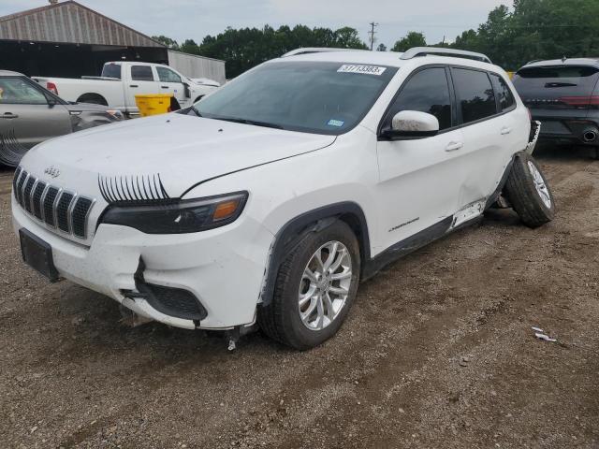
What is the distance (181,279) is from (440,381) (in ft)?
5.02

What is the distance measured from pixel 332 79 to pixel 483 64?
1959mm

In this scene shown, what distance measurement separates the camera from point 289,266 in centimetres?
260

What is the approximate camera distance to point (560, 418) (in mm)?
2465

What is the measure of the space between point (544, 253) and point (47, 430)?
4266 millimetres

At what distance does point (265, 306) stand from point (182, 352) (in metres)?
0.72

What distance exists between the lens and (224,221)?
2293 mm

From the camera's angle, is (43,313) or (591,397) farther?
(43,313)

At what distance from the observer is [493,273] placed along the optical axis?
4215 millimetres

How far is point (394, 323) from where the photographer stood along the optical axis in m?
3.35

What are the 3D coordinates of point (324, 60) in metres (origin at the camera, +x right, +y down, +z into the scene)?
(0.19, -1.27, 3.81)

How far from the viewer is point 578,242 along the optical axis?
4.90 meters

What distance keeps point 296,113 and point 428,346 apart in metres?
1.74

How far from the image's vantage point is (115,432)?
2.31m

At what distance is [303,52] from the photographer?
14.5 feet

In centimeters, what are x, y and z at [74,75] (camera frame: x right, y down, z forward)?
(-1485, -985, 3253)

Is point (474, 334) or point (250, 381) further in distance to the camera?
point (474, 334)

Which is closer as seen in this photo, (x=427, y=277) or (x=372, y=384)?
(x=372, y=384)

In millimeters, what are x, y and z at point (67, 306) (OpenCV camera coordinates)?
(-1616, 571, 3439)

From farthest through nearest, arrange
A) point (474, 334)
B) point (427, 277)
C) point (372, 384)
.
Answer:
1. point (427, 277)
2. point (474, 334)
3. point (372, 384)

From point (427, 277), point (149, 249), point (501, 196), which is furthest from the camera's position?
point (501, 196)

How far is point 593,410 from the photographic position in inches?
99.7

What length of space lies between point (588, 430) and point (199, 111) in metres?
3.19
